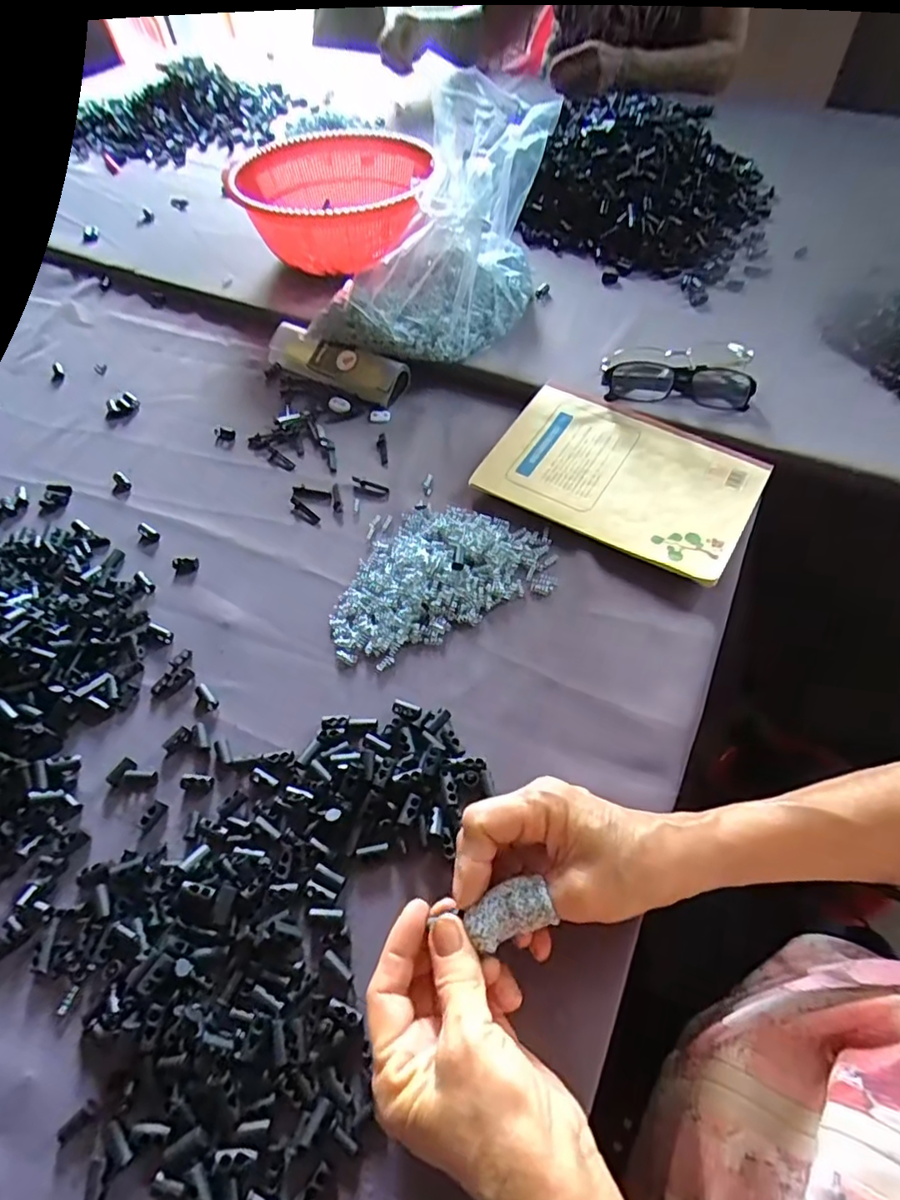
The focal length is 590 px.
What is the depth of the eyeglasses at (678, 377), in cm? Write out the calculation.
Endpoints: (600, 379), (755, 379)
Physical size ~ 13.8 cm
Size in pixels = 755 - 600 = 155 px
Distance = focal length * physical size / size in pixels = 590 * 13.8 / 155 = 52.5 cm
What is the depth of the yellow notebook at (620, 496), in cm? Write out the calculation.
Endpoints: (505, 431), (745, 529)
Physical size ~ 21.0 cm
Size in pixels = sqrt((745 - 505)**2 + (529 - 431)**2) = 259 px
Distance = focal length * physical size / size in pixels = 590 * 21.0 / 259 = 47.8 cm
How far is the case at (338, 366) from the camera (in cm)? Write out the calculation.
Endpoints: (269, 343), (405, 390)
Physical size ~ 14.2 cm
Size in pixels = sqrt((405 - 269)**2 + (390 - 343)**2) = 144 px
Distance = focal length * physical size / size in pixels = 590 * 14.2 / 144 = 58.2 cm
